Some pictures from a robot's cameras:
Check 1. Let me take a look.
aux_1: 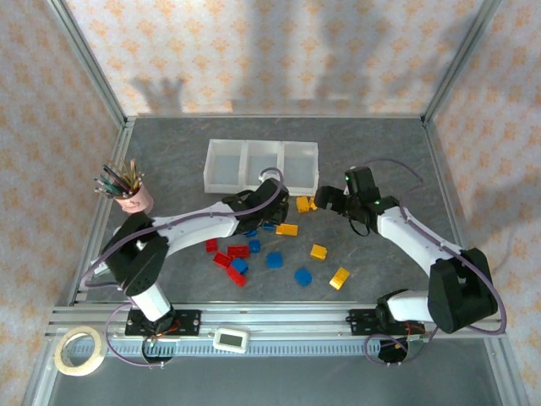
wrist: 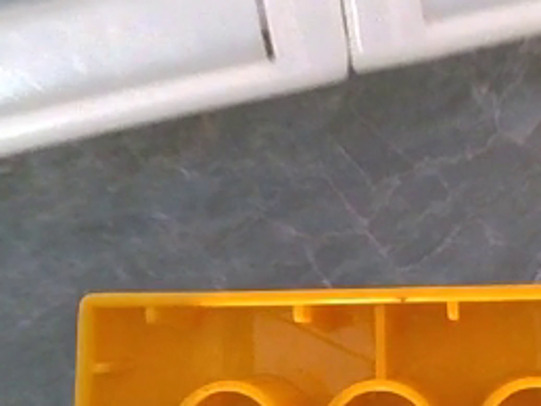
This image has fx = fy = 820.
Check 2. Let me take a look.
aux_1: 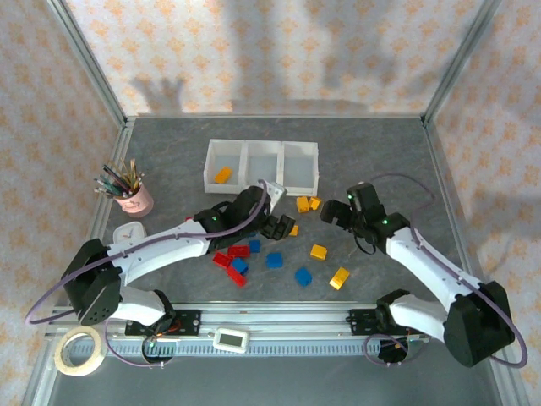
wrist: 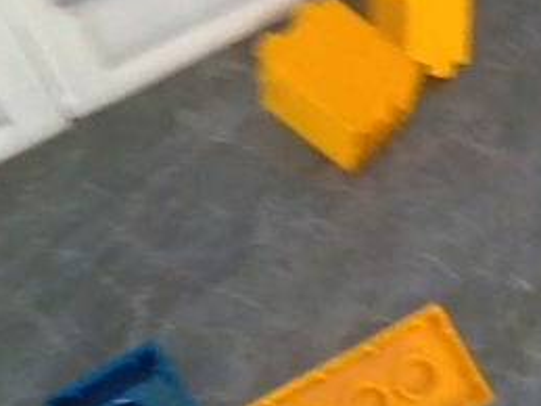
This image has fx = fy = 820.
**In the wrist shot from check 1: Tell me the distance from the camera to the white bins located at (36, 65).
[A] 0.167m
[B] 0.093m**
[A]

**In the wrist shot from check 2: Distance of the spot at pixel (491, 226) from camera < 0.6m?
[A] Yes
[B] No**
[A]

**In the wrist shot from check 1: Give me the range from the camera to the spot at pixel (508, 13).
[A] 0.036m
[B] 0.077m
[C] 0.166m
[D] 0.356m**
[C]

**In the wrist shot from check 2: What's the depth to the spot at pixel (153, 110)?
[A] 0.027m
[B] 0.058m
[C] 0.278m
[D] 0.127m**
[C]

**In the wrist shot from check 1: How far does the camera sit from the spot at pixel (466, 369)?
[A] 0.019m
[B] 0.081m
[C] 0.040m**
[B]

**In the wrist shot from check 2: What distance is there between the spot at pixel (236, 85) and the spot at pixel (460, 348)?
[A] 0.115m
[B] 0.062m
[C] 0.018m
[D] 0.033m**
[A]

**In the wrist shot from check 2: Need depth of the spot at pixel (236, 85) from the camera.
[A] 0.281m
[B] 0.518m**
[A]

